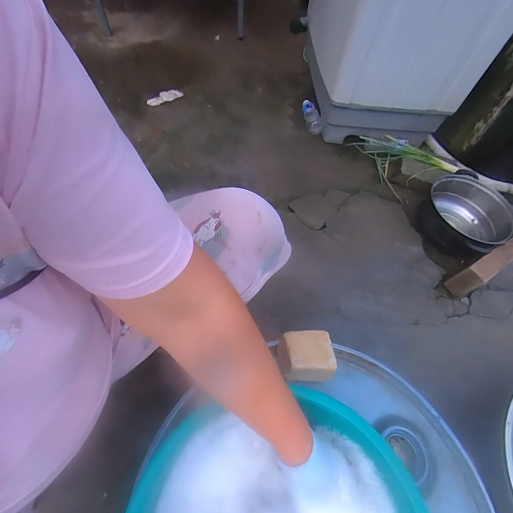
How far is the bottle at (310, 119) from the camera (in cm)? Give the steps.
Endpoints: (304, 100), (319, 134)
Real size ≈ 16.5 cm
Apparent size = √((319 − 304)² + (134 − 100)²) = 37 px
Focal length ≈ 290 px
Distance = focal length × real size ÷ apparent size = 290 × 16.5 ÷ 37 = 129.3 cm
